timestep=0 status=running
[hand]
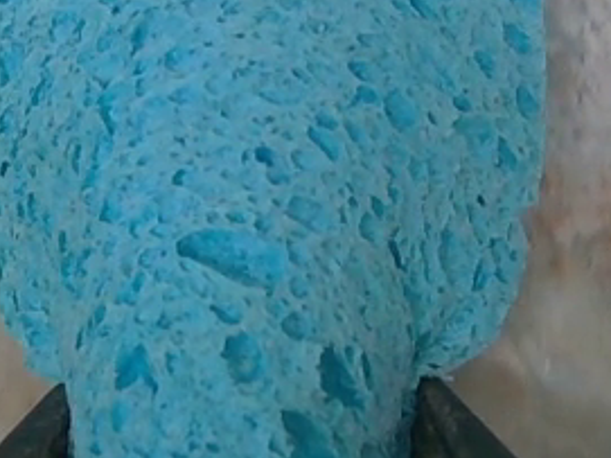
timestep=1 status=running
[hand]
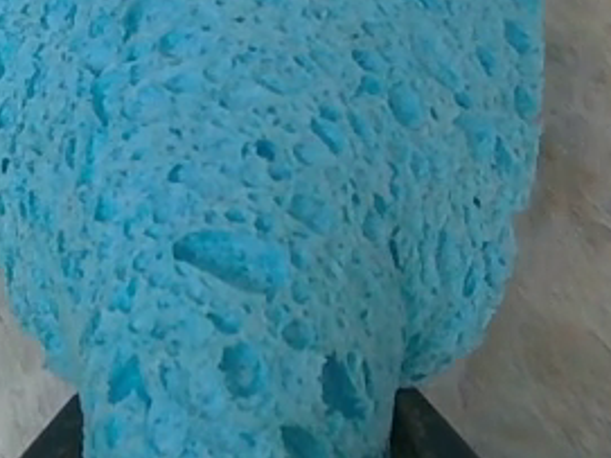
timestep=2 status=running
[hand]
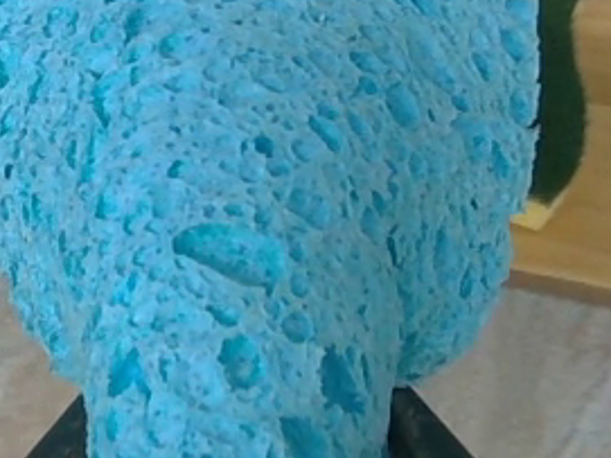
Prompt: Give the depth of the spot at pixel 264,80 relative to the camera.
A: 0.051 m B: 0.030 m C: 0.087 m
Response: C

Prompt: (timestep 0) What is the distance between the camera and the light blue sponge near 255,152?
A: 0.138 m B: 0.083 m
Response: B

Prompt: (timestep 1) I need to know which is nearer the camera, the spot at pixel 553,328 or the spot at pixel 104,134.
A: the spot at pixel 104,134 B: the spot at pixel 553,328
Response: A

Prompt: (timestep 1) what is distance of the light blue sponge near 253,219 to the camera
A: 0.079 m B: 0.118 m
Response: A

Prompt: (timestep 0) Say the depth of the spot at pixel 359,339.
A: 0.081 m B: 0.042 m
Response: A

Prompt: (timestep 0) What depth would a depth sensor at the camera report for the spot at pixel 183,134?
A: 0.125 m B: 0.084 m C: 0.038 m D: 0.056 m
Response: B

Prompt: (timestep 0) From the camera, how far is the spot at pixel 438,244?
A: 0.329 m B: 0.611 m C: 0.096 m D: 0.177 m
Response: C

